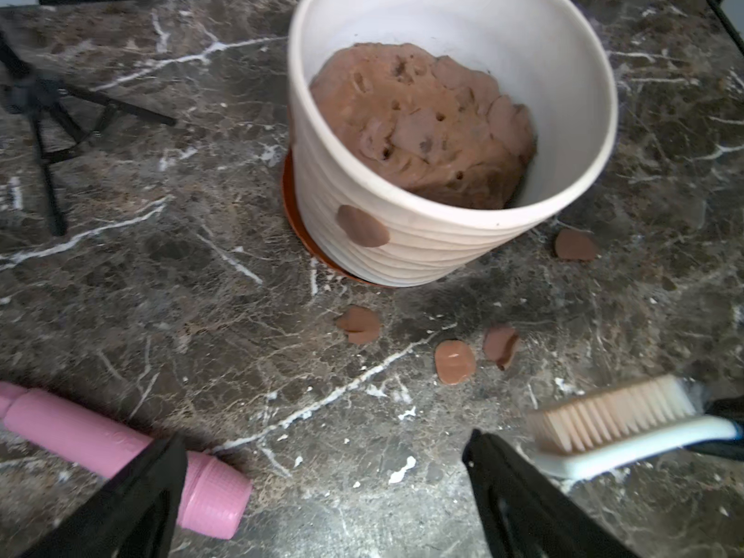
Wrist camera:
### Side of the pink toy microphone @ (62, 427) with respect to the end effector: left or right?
Left.

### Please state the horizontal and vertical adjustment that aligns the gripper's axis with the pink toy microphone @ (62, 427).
Left by 0.207m and down by 0.126m.

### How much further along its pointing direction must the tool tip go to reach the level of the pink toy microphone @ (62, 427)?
About 0.105m.

